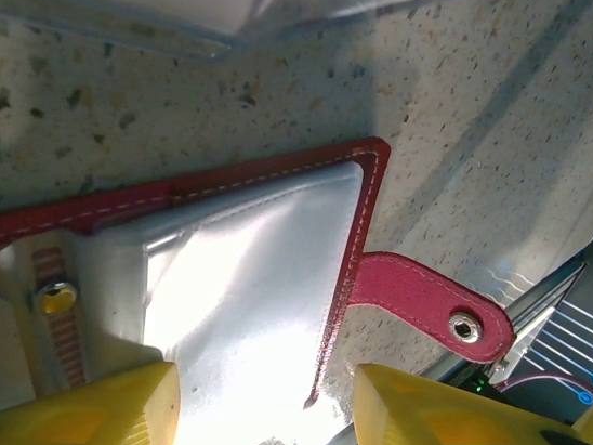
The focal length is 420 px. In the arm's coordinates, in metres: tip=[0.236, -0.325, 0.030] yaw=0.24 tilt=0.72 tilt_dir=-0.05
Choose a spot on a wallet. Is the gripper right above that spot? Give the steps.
Wallet: pixel (226, 273)
Where the gripper would land: (237, 356)
Offset right in the picture ≈ -0.002 m
Offset up in the picture ≈ 0.029 m
Picture right, in the arm's axes = (cos(yaw), sin(yaw)) = (cos(0.24), sin(0.24)) = (0.971, 0.238)
Picture up, in the arm's axes = (-sin(yaw), cos(yaw)) = (-0.238, 0.971)
Move = offset right * picture right + offset up * picture up = -0.002 * (0.971, 0.238) + 0.029 * (-0.238, 0.971) = (-0.009, 0.028) m
New position = tip + move = (0.236, -0.325) + (-0.009, 0.028) = (0.227, -0.297) m
Length of the move = sqrt((-0.009)^2 + 0.028^2) = 0.029 m
Lined up (within 0.02 m)? 0.029 >= 0.02, so no
